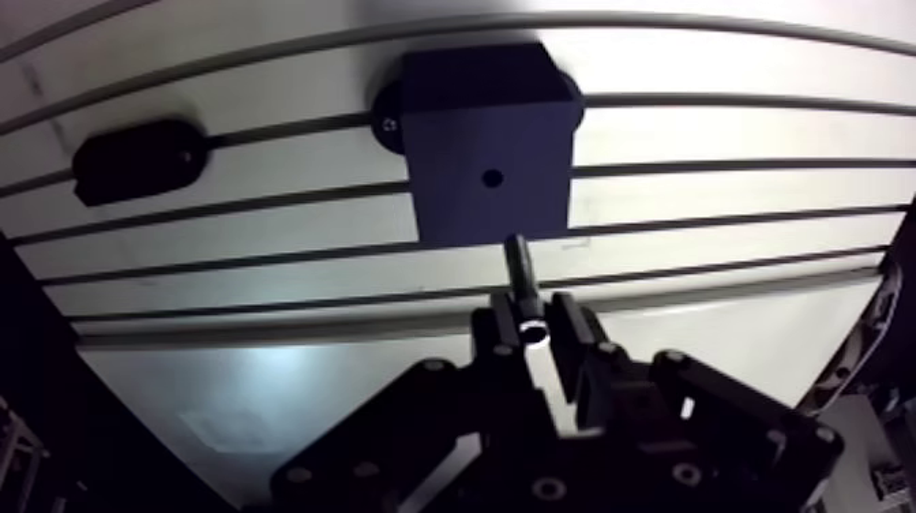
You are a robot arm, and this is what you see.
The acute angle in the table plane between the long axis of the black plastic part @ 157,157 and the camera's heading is 87 degrees.
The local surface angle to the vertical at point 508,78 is 1 degree.
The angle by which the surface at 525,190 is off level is 2 degrees.
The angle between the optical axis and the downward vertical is 43 degrees.
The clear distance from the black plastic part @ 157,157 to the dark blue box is 12.8 centimeters.
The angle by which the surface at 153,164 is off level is 19 degrees.
